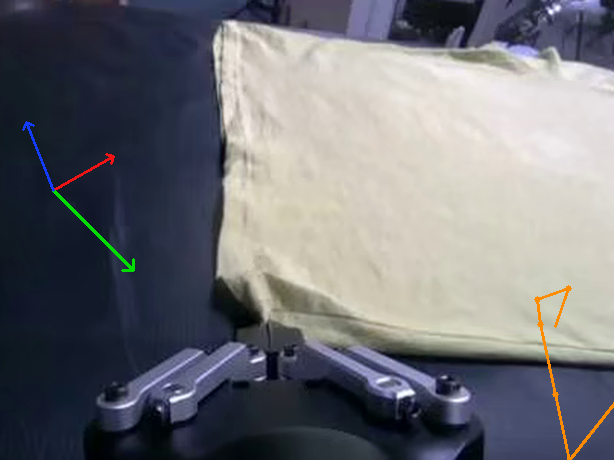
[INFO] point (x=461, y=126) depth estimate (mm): 464
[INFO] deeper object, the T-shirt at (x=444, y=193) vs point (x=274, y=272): T-shirt at (x=444, y=193)
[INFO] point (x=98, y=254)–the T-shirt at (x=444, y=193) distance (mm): 236
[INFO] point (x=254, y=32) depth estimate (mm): 562
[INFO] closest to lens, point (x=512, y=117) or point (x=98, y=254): point (x=98, y=254)
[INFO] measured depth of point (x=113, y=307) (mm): 224
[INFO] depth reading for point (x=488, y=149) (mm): 436
